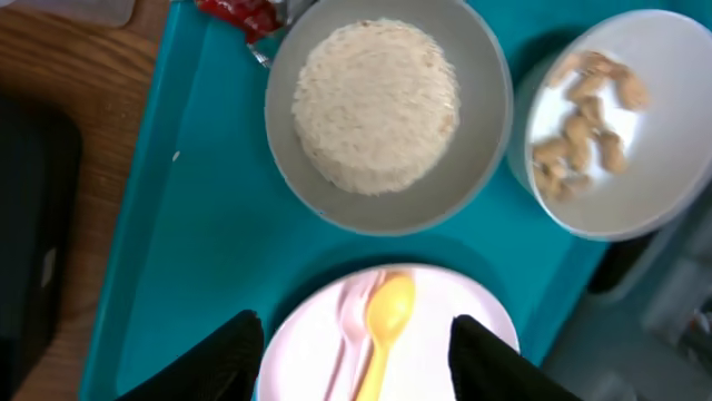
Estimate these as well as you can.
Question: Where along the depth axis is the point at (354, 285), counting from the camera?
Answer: 23.1 centimeters

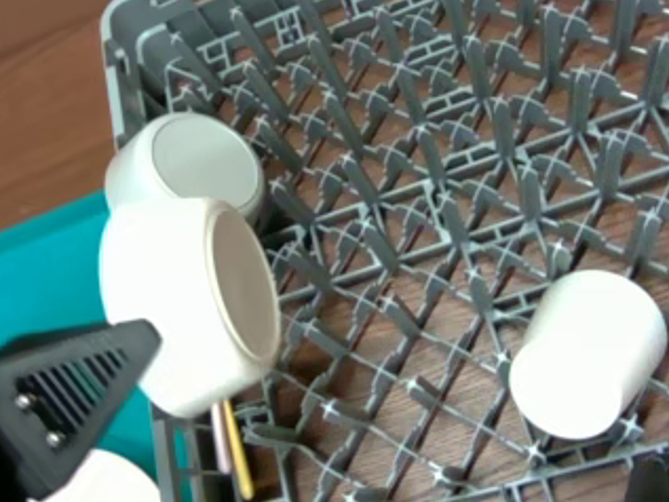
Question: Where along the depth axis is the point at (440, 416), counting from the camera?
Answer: 47.5 centimeters

